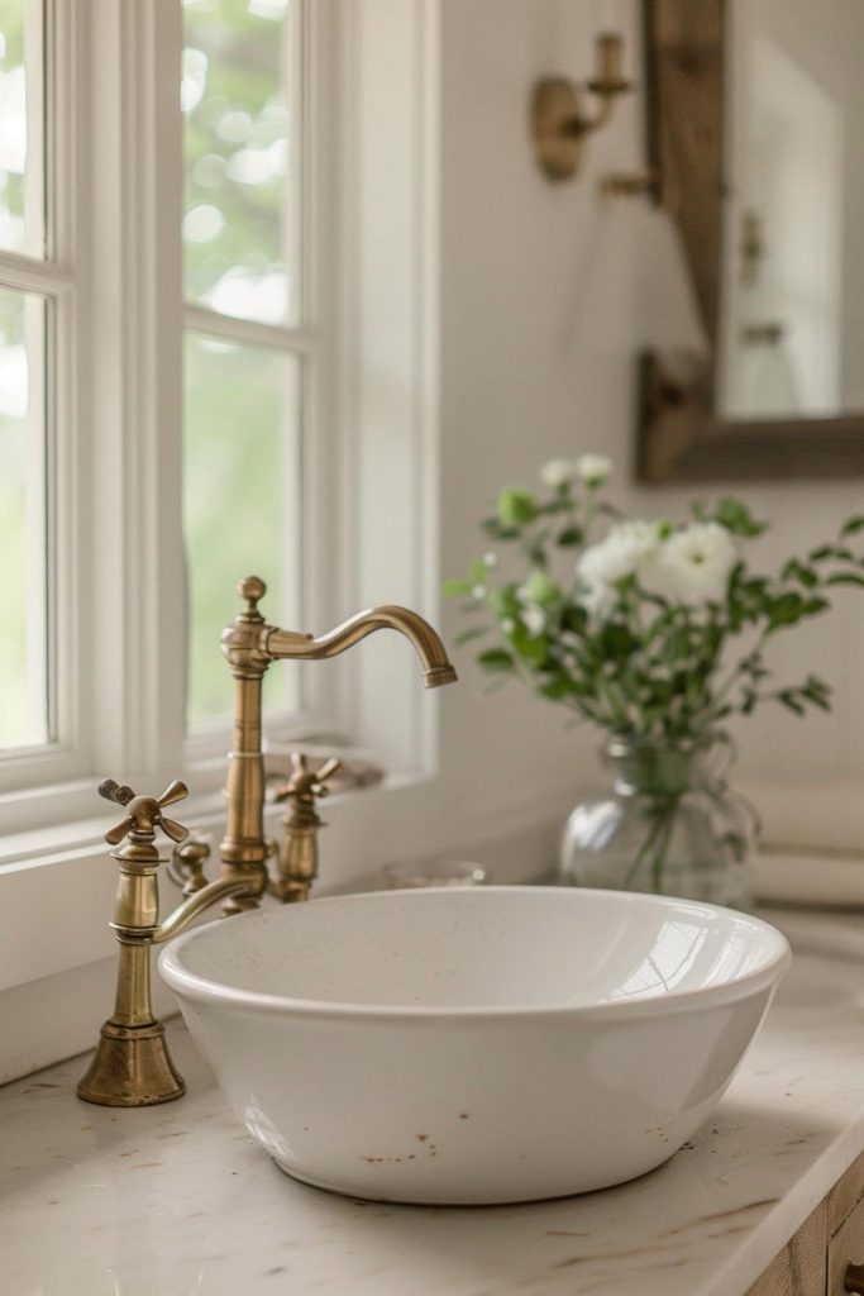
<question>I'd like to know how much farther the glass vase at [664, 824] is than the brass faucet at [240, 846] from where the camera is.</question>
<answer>Around 0.38 m</answer>
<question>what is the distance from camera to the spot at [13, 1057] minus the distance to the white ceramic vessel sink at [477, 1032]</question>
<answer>Around 0.32 m</answer>
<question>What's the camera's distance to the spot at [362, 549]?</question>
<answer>Around 2.26 m</answer>
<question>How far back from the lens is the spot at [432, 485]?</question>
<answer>Around 2.22 m</answer>
